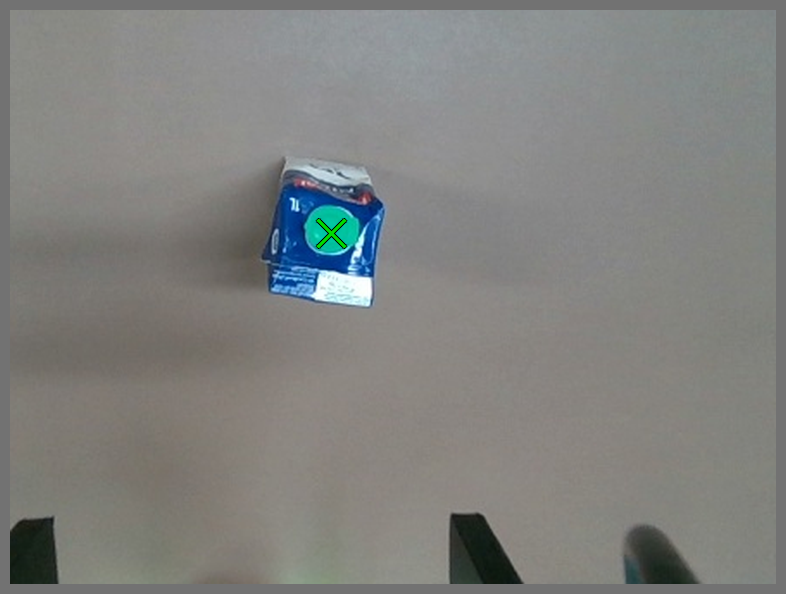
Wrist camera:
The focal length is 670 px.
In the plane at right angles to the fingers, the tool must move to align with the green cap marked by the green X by 3.6 centimeters right and 6.0 centimeters up.
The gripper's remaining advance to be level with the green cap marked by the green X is 28.2 centimeters.
